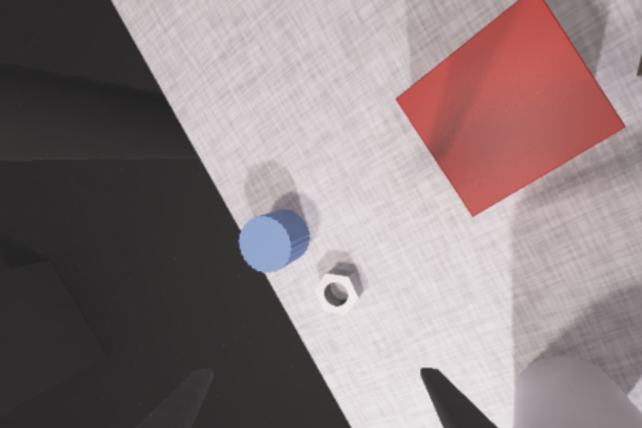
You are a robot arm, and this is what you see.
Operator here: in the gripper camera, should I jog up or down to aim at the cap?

up

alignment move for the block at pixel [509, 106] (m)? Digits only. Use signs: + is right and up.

[+0.074, +0.087]

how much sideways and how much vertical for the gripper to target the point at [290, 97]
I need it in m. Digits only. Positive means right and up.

[-0.016, +0.104]

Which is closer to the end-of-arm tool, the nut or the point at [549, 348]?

nut

